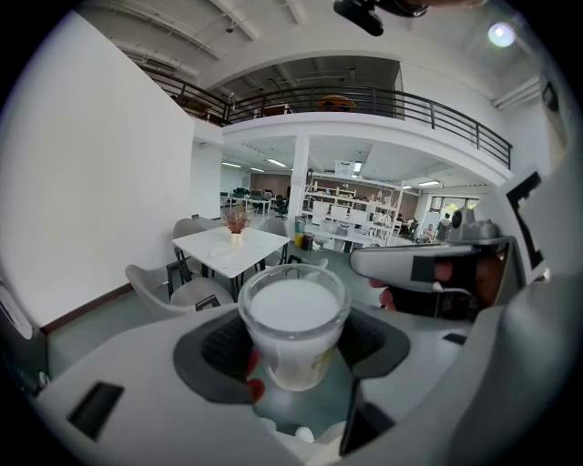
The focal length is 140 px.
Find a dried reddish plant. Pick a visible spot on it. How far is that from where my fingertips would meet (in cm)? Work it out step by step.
Where the fingertips would meet: pixel (301, 295), depth: about 11.0 cm
Dried reddish plant: pixel (235, 218), depth: about 89.1 cm
Ahead = object depth - fingertip depth = 89.1 - 11.0 = 78.1 cm
Right of the fingertips: about -39.1 cm
Down from the fingertips: about -14.4 cm
Straight-line distance = sqrt(ahead^2 + right^2 + down^2) = sqrt(78.1^2 + (-39.1)^2 + (-14.4)^2) = 88.5 cm
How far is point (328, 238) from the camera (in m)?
3.113
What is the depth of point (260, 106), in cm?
288.2
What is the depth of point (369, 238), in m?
2.706
